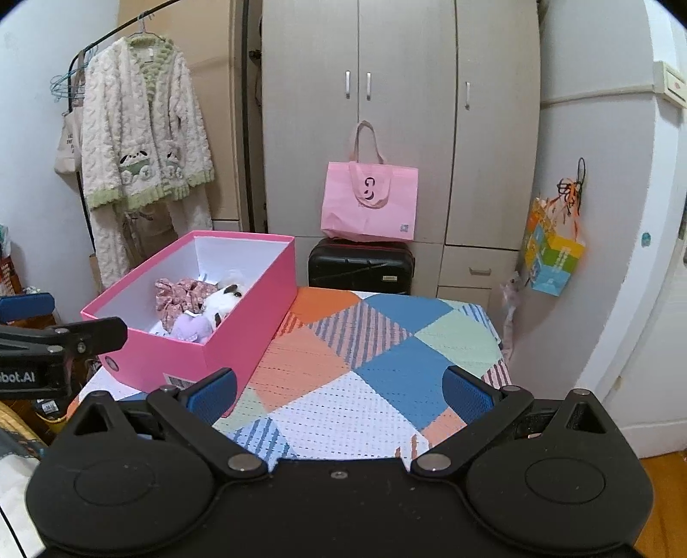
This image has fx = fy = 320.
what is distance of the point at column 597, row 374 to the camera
65.9 centimetres
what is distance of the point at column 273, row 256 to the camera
53.3 centimetres
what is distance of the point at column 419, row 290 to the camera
133.9 centimetres
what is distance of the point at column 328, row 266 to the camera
106.9 centimetres
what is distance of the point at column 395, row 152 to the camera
105.7 centimetres
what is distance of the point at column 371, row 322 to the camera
50.1 centimetres
